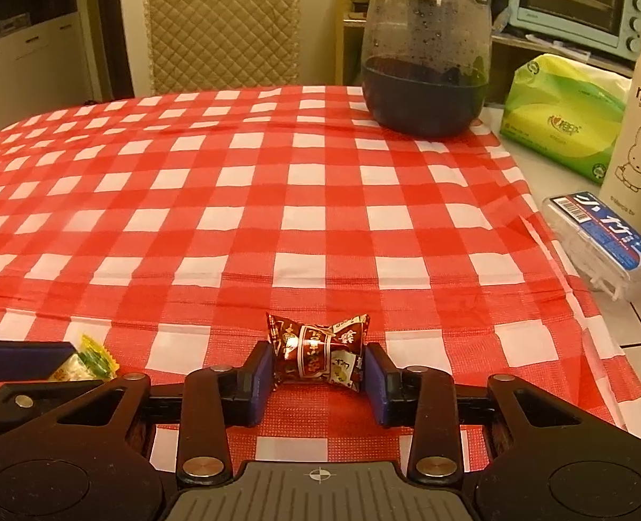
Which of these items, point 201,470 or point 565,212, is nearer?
point 201,470

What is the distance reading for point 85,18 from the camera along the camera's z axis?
2223mm

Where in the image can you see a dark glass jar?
[426, 60]

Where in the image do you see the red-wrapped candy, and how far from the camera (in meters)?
(318, 349), 0.143 meters

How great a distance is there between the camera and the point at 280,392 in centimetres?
14.8

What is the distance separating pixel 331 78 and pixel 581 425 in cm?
128.4

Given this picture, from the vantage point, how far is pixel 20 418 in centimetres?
9.5

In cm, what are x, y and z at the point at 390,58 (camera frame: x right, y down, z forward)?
(6.4, -18.3, 32.3)

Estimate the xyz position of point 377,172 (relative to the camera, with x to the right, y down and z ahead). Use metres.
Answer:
(0.045, -0.069, 0.304)

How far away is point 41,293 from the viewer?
20.0 cm

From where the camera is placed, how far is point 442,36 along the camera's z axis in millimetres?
293

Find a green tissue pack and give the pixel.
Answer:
(560, 112)

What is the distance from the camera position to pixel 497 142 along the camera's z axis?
35.1 cm

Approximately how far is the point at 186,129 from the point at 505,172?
1.020 ft

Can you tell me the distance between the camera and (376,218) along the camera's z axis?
25.7cm

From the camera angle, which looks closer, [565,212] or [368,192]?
[565,212]

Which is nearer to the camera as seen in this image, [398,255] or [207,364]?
[207,364]

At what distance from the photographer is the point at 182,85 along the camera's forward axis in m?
0.996

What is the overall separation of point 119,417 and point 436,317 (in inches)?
6.18

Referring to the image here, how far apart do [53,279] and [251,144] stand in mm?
206
